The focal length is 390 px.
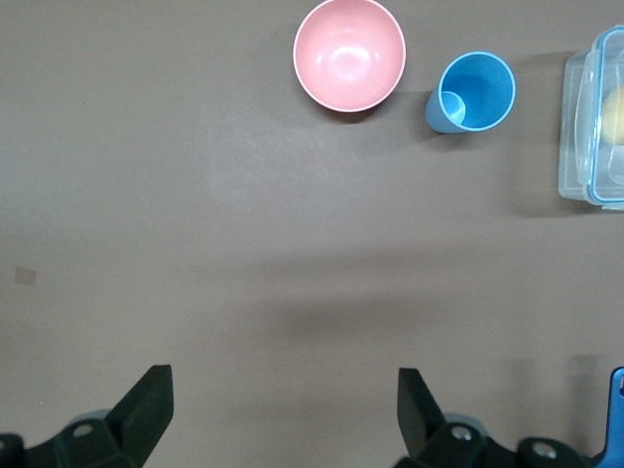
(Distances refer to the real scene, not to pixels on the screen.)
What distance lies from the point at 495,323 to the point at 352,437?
0.885 feet

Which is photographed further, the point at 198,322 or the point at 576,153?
the point at 198,322

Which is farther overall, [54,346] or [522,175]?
[54,346]

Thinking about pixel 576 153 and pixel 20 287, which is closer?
pixel 576 153

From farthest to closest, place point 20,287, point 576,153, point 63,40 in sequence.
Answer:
point 20,287 → point 63,40 → point 576,153

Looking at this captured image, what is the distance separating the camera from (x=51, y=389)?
569mm

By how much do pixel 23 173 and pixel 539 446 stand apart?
652 mm

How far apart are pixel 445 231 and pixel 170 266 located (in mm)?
392

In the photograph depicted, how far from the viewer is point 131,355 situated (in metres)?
0.561

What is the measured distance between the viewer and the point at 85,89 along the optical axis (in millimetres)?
521

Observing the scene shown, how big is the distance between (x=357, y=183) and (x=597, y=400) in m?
0.476

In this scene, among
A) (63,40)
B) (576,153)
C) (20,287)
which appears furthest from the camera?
(20,287)

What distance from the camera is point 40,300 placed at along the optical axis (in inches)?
21.82

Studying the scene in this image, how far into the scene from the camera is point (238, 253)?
21.33 inches

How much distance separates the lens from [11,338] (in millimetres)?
561

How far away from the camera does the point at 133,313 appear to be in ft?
1.817

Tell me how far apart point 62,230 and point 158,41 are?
0.296 metres

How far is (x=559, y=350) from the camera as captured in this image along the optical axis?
0.549m

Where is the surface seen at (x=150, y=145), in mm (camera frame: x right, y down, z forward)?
(-223, -122, 528)

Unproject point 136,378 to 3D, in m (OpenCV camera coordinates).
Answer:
(-0.260, 0.214, 0.565)

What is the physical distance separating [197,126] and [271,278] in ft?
0.762

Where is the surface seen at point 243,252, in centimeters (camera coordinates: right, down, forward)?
(-9.6, 2.6, 54.1)

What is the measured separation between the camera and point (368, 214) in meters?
0.533
